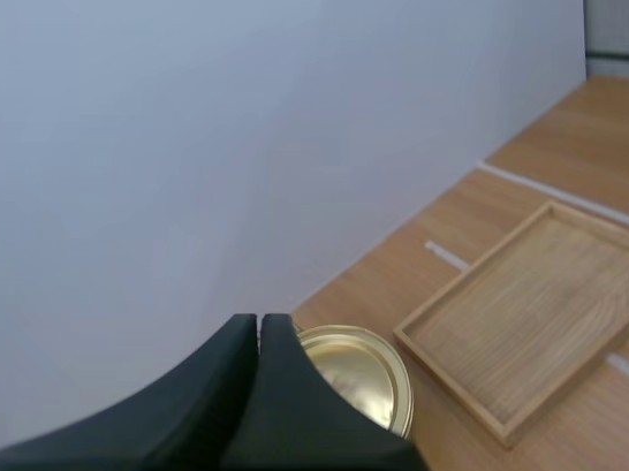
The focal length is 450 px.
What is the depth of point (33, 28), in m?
0.364
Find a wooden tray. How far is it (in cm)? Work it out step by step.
Position in the image: (522, 325)
Edges: (492, 250), (597, 363)
Size in pixels = √((597 - 492)² + (363 - 250)²) = 154 px
Real size ≈ 16.4 cm
Distance = focal length × real size / size in pixels = 450 × 16.4 / 154 = 47.9 cm
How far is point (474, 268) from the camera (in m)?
0.530
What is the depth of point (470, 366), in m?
0.459
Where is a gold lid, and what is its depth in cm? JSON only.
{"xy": [363, 367], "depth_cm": 43.6}
